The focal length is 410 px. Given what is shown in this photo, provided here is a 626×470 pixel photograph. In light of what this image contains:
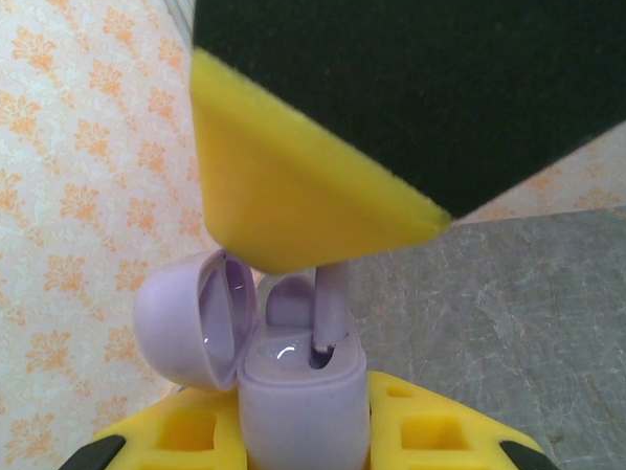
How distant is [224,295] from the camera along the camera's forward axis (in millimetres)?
74

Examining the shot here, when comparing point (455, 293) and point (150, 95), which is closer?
point (455, 293)

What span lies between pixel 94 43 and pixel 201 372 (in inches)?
26.14

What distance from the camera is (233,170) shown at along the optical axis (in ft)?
0.176

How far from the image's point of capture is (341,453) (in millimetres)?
61

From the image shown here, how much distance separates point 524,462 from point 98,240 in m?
0.592

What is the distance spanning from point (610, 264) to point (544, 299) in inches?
3.53

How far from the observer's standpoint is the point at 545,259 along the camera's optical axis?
1.725 ft

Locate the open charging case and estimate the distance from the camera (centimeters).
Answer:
(302, 406), 5.9 centimeters

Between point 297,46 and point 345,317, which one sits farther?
point 345,317

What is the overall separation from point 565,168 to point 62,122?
2.335 feet

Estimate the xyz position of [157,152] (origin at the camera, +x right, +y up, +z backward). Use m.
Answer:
(-0.247, 0.131, -0.650)

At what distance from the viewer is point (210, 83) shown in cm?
4.4

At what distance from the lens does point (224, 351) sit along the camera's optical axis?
6.8 centimetres

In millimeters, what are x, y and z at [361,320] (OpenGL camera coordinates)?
(66, -117, -563)

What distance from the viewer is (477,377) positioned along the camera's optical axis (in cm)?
41.9

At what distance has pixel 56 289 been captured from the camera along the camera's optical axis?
1.645 ft

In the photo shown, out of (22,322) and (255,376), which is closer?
(255,376)
